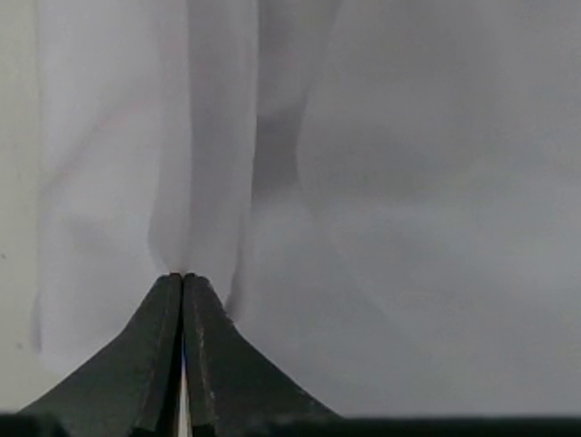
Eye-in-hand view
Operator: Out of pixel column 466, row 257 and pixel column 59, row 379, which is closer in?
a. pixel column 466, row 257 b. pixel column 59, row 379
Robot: a
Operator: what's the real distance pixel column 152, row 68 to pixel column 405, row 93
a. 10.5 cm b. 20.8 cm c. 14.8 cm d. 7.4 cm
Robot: d
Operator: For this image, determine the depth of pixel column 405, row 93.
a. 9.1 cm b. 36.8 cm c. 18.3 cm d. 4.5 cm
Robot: c
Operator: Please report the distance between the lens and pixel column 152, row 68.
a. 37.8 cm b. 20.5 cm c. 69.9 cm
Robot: b
